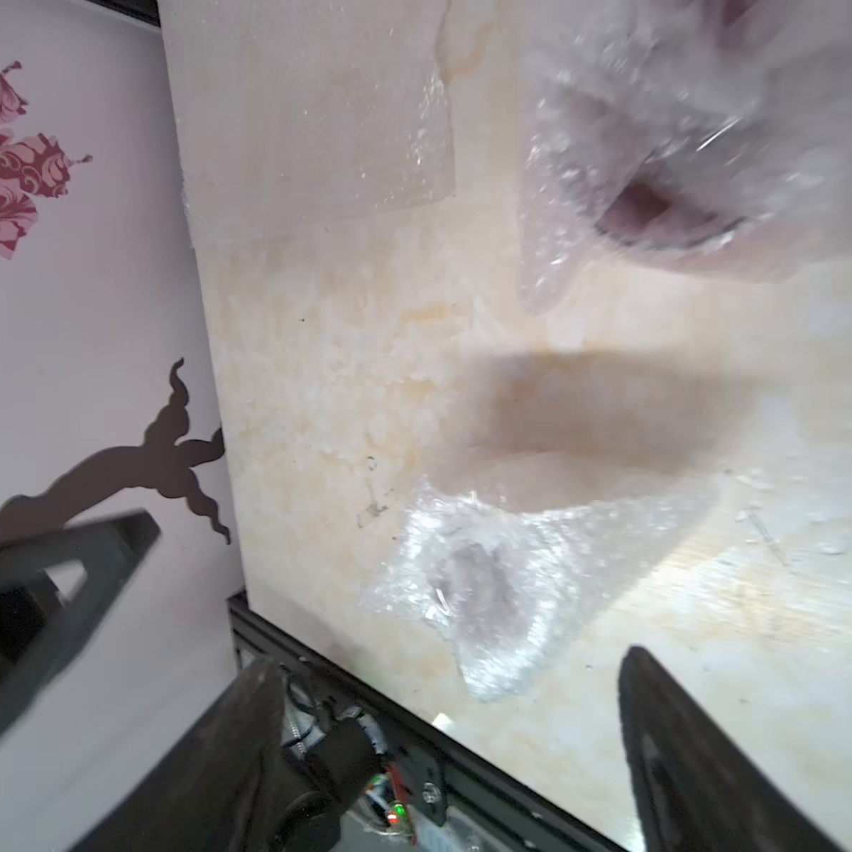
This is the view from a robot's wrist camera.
tool-frame planar end effector move to the flat bubble wrap sheet at (346, 110) (centimetres; count left and down as positive): 8.6, -11.7
